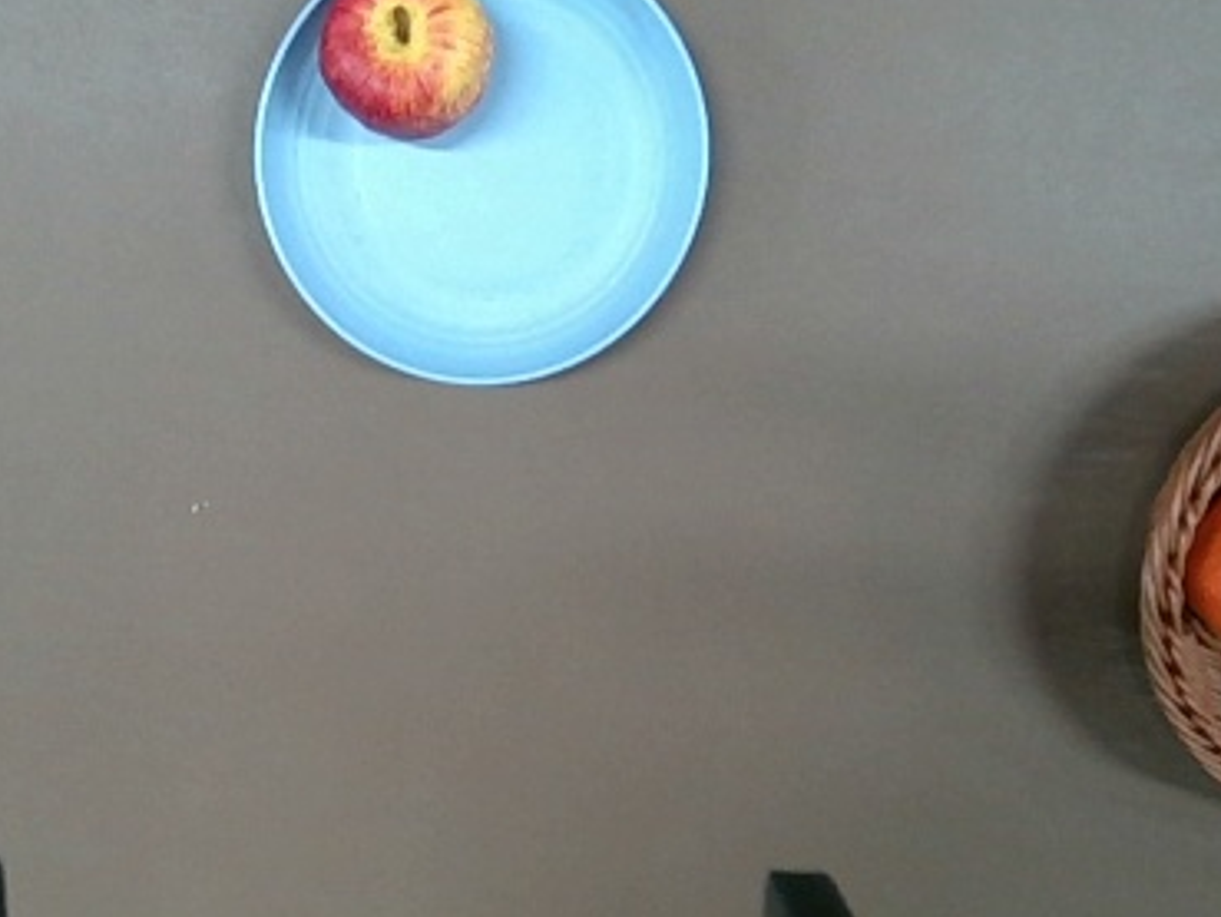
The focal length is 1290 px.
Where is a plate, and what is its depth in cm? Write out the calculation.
Pixel: (541, 203)
Opposite edges: (253, 153), (709, 153)
Size in the image = 709 - 253 = 456 px
Actual size ~ 20.0 cm
Distance from the camera = focal length * actual size / size in the image = 1290 * 20.0 / 456 = 56.6 cm
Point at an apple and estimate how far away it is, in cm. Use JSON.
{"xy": [402, 44], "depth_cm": 52.0}
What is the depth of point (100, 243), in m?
0.597
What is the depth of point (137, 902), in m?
0.668
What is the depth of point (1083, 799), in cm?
64.8
